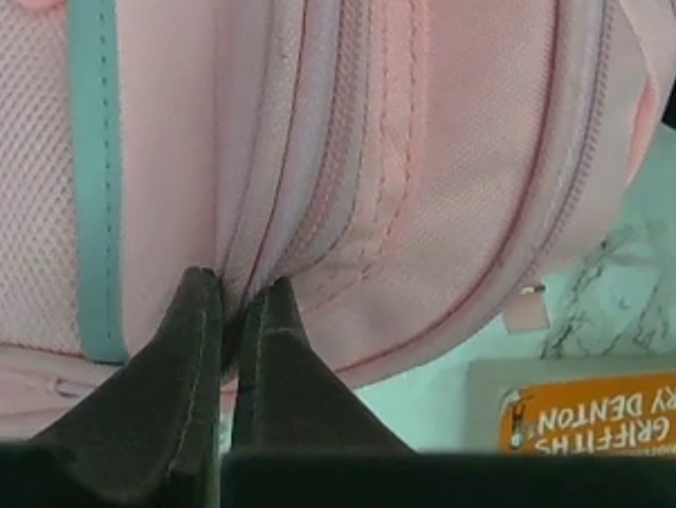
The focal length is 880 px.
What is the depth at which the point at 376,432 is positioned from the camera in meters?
0.085

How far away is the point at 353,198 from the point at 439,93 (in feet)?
0.074

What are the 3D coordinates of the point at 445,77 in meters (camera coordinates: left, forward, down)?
(-0.017, 0.142, -0.029)

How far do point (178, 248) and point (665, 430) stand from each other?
0.988 ft

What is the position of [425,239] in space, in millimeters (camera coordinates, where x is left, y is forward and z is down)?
(-14, 145, -3)

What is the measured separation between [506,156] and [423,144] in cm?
1.4

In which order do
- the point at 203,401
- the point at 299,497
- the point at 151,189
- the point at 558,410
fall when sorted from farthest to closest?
the point at 558,410 → the point at 151,189 → the point at 203,401 → the point at 299,497

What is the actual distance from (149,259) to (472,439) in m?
0.276

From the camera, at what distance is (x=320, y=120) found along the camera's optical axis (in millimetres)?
127

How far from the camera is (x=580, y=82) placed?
141 mm

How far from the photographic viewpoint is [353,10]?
130 mm

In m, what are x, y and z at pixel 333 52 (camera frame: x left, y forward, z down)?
(0.001, 0.128, -0.030)

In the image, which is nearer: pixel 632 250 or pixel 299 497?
pixel 299 497

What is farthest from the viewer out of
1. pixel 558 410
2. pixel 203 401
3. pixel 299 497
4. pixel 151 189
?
pixel 558 410

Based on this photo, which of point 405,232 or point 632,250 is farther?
point 632,250

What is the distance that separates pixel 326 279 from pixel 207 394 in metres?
0.052

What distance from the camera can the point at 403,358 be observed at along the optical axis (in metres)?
0.154

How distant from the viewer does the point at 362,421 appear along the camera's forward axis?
0.087 metres

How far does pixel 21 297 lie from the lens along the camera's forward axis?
0.481 feet

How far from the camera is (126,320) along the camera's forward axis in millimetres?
145

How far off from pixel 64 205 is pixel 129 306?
0.065ft

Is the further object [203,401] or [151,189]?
[151,189]

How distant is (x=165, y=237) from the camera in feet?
0.462
